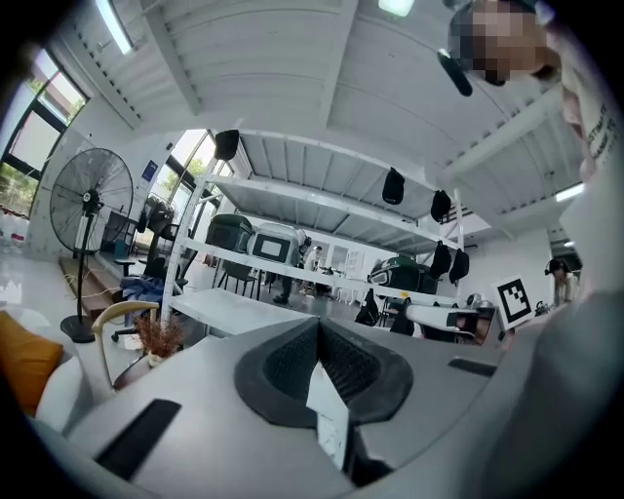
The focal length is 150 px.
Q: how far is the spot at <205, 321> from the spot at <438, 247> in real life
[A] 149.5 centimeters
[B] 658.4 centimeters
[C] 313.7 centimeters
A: A
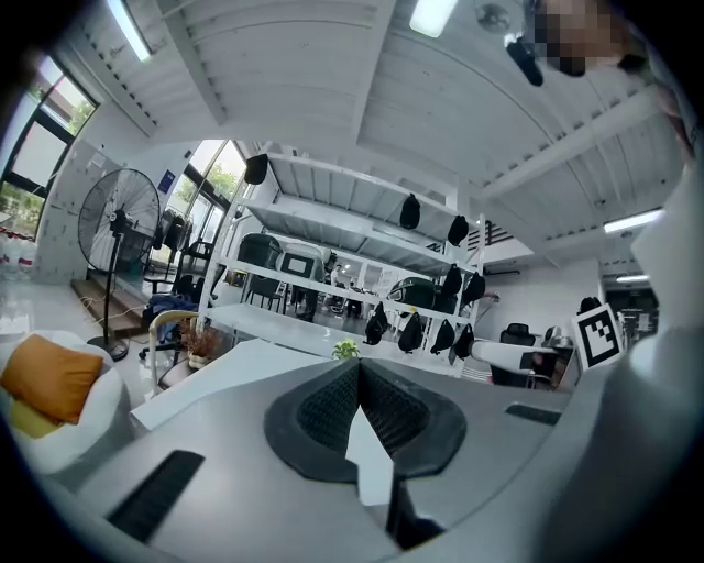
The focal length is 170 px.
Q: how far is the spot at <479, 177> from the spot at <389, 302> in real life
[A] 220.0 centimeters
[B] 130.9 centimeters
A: A
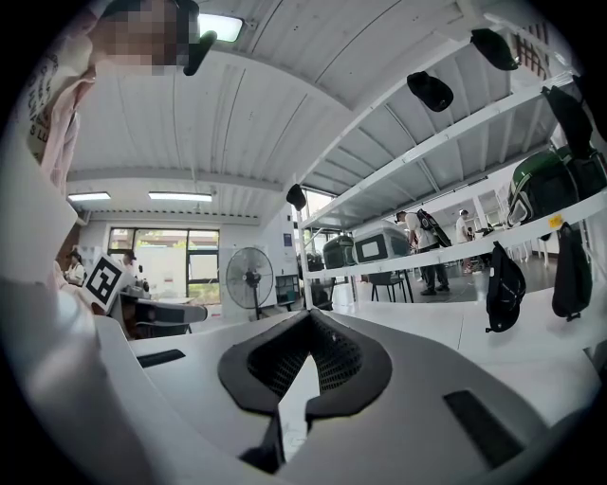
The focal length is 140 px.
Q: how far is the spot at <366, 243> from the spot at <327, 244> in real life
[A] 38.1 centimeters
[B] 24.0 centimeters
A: A
